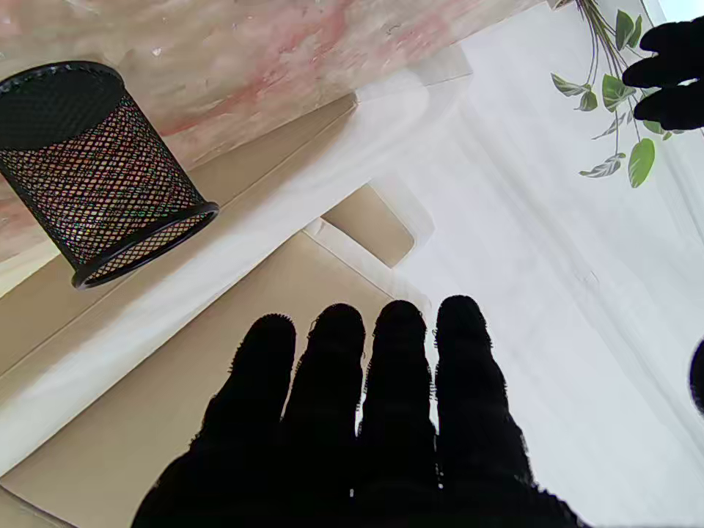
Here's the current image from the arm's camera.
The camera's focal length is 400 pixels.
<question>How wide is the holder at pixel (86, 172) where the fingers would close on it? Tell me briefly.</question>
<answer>Looks like 0.080 m.</answer>
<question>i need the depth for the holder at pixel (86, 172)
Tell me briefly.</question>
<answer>Close to 0.212 m.</answer>
